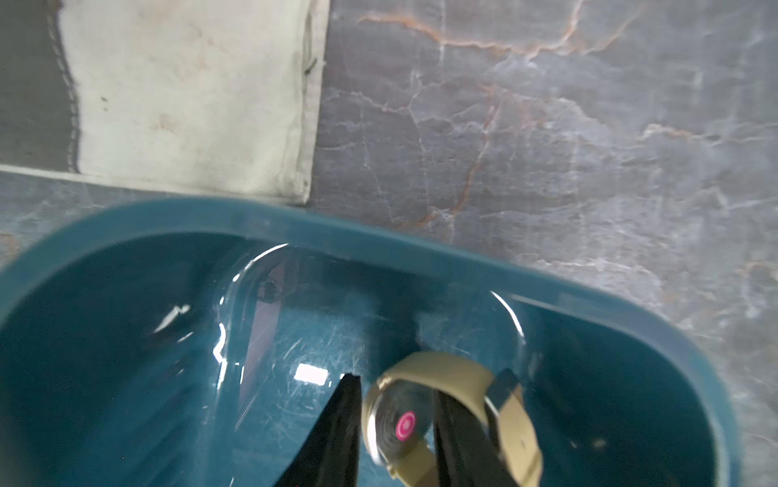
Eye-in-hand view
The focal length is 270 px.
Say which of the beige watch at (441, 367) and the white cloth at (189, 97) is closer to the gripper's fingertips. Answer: The beige watch.
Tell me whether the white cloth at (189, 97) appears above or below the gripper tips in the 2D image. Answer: Above.
